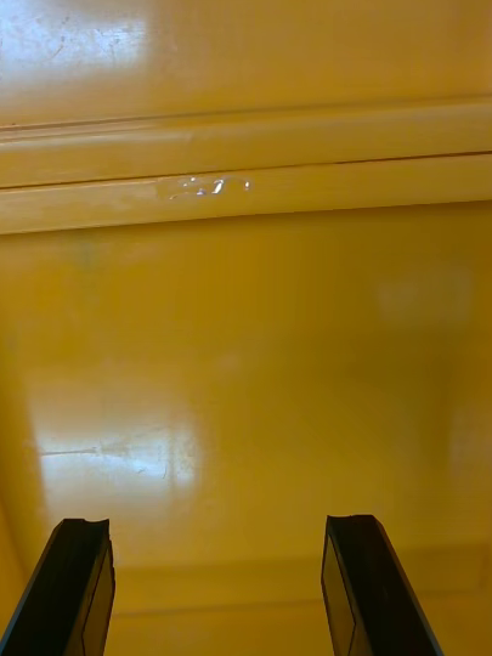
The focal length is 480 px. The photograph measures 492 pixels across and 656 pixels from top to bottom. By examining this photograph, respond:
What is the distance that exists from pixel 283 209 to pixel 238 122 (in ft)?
0.10

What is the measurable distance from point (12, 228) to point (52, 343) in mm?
98

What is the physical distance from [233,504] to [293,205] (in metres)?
0.20

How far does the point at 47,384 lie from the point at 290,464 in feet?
0.47

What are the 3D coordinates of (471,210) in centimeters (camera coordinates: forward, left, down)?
(23.0, -10.8, -5.6)

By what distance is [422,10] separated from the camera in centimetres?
19.6

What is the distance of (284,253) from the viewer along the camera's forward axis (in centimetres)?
23.3

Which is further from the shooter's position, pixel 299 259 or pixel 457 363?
pixel 457 363

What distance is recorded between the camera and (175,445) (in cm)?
27.2

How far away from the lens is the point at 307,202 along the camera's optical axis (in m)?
0.16

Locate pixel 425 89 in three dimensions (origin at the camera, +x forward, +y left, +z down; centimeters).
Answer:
(20.8, -7.9, -10.5)

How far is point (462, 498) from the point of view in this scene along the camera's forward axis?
297mm

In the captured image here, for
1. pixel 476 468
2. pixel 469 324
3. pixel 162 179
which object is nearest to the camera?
pixel 162 179

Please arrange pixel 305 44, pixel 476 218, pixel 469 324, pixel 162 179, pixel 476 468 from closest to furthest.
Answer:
pixel 162 179, pixel 305 44, pixel 476 218, pixel 469 324, pixel 476 468

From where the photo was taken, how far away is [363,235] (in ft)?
0.76

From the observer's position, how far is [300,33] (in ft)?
0.65

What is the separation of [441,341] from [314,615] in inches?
7.89

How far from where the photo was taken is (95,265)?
0.23m

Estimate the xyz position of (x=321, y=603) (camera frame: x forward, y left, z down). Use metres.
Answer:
(0.323, -0.050, 0.182)

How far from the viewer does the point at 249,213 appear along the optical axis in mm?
161

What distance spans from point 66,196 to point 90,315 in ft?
0.31

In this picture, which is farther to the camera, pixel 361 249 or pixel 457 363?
pixel 457 363

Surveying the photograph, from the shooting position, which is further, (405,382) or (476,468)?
(476,468)
